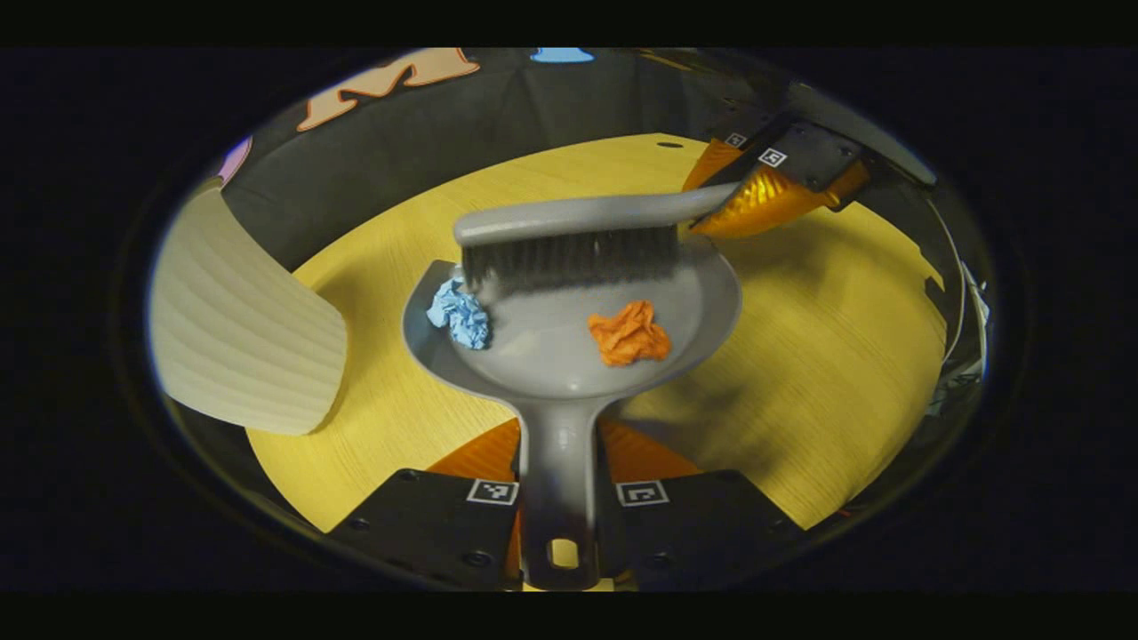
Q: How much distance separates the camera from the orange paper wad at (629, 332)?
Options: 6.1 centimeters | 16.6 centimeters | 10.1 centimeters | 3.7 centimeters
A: 16.6 centimeters
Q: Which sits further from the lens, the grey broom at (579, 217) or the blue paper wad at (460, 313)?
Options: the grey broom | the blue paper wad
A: the blue paper wad
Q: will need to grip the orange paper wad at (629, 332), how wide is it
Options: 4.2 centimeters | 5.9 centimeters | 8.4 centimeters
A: 4.2 centimeters
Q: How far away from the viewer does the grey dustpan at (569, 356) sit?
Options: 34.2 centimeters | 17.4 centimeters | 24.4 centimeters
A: 17.4 centimeters
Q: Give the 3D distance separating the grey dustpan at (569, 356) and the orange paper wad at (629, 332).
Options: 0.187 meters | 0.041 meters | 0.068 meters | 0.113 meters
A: 0.041 meters
